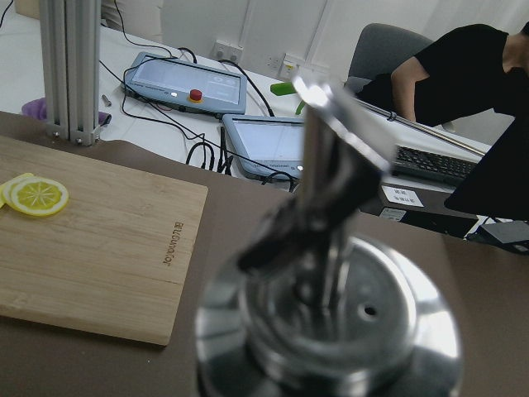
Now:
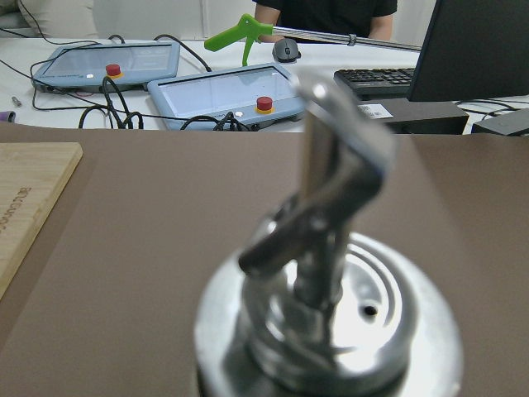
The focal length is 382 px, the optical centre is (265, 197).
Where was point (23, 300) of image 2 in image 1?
[191, 317]
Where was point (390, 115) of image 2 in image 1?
[421, 204]
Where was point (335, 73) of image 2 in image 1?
hidden
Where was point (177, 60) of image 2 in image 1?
[245, 96]
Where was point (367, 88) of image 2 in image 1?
[399, 167]
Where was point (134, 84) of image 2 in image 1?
[209, 111]
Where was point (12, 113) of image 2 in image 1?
[109, 116]
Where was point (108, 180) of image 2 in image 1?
[229, 225]
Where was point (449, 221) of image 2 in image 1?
[465, 316]
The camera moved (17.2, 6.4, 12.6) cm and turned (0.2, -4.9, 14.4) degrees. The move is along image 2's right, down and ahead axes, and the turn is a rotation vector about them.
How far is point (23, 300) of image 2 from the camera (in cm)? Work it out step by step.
In image 1: (191, 317)
Lens distortion: small
Corrected for the turn = (191, 317) rotated by (-0.2, 4.9, -14.4) degrees = (256, 328)
Disparity in x = 256 - 23 = 233 px
Pixels from centre = 256 - 265 = -9 px
Depth = (focal length * move right - pixels from centre * move ahead) / disparity = (382 * 17.2 - (-9) * 12.6) / 233 = (6570.4 - (-113.4)) / 233 = 6683.8 / 233 = 28.7 cm
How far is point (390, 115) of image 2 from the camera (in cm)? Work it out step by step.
In image 1: (421, 204)
Lens distortion: small
Corrected for the turn = (421, 204) rotated by (-0.2, 4.9, -14.4) degrees = (457, 161)
Disparity in x = 457 - 390 = 67 px
Pixels from centre = 457 - 265 = 192 px
Depth = (focal length * move right - pixels from centre * move ahead) / disparity = (382 * 17.2 - 192 * 12.6) / 67 = (6570.4 - 2419.2) / 67 = 4151.2 / 67 = 62.0 cm
